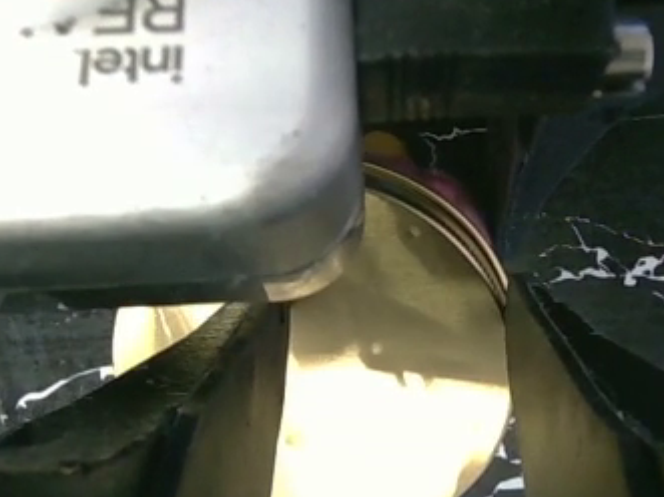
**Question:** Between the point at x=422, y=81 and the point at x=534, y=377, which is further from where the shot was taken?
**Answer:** The point at x=534, y=377.

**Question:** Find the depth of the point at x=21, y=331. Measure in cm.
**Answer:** About 24.8 cm.

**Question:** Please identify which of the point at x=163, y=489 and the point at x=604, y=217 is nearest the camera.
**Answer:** The point at x=163, y=489 is closer.

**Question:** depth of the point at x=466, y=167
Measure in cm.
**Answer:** Estimated at 21.1 cm.

